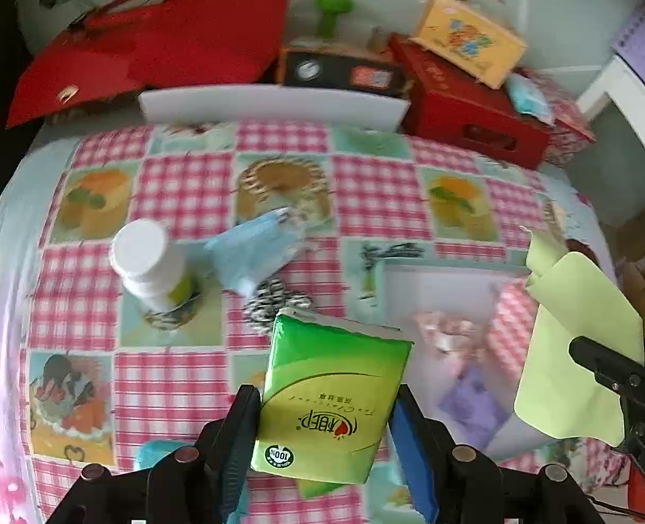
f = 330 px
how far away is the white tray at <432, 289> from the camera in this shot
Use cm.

Maybe 35.9 centimeters.

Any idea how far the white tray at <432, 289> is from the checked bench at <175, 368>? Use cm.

~29.0 centimeters

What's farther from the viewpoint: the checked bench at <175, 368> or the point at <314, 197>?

The point at <314, 197> sits farther back.

